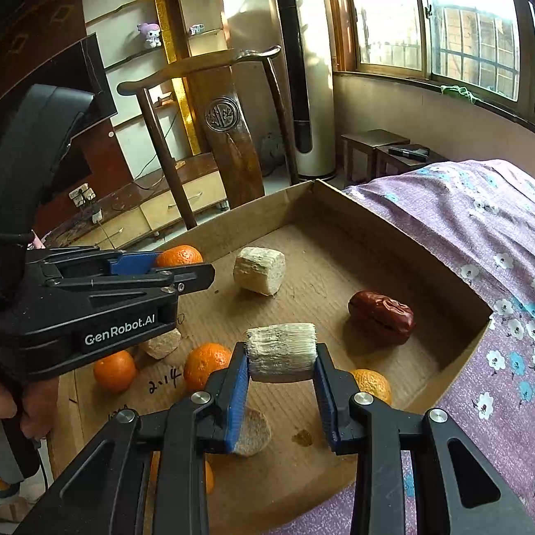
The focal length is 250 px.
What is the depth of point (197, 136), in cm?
156.5
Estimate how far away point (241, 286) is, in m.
0.204
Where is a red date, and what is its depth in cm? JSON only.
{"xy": [382, 316], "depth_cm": 15.0}
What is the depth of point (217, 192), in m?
1.567
